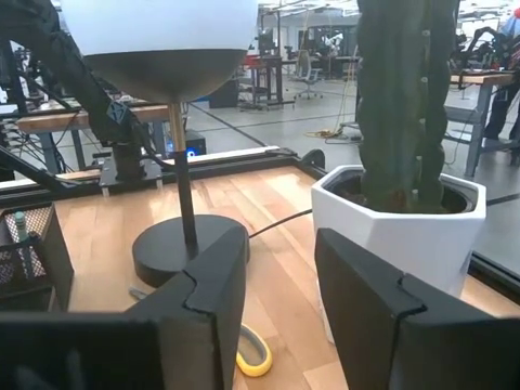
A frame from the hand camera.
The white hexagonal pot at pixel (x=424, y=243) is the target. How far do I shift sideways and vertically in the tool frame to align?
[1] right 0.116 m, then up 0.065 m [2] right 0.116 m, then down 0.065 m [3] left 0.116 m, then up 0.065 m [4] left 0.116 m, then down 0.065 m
2
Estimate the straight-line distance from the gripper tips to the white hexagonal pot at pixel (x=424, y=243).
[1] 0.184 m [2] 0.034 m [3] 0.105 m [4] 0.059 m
1
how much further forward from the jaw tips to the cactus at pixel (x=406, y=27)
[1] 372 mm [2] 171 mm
2
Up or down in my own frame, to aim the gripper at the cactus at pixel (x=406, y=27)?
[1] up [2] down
1
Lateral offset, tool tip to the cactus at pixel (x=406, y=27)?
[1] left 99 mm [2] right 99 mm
2
